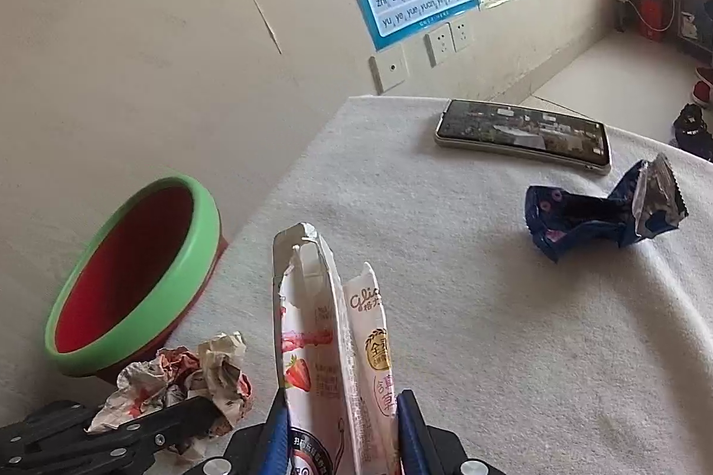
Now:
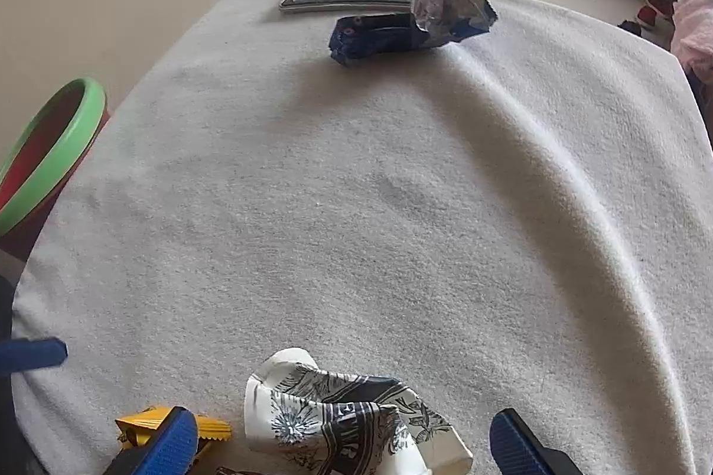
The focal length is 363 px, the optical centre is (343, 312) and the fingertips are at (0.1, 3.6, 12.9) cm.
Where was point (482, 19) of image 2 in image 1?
[674, 213]
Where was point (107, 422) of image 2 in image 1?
out of view
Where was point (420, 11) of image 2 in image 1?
[636, 212]
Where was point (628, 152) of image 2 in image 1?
out of view
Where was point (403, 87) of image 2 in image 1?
[606, 293]
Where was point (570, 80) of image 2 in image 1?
out of view
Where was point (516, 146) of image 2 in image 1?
[705, 380]
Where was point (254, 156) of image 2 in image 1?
[466, 372]
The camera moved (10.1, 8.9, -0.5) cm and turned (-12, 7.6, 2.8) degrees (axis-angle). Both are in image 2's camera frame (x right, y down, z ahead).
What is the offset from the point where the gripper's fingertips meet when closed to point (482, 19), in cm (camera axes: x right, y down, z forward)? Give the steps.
In image 1: (674, 213)
Lens distortion: too large to triangulate
Estimated depth ≈ 17.6 cm
Right of the camera ≈ 9.6 cm
Down from the camera ≈ -20.2 cm
Offset = (right, down, depth) - fingertips = (9.6, -20.2, 17.6) - (0.1, 3.6, 12.9) = (9.5, -23.8, 4.7) cm
If I closed now, would that point be between the fingertips? no
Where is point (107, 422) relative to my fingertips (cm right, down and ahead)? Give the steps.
In image 1: out of view, so can't triangulate
Estimated depth ≈ 18.1 cm
Right of the camera ≈ -14.5 cm
Down from the camera ≈ 6.7 cm
Offset = (right, down, depth) - fingertips = (-14.5, 6.7, 18.1) - (0.1, 3.6, 12.9) = (-14.6, 3.1, 5.2) cm
If I closed now, would that point be between the fingertips? no
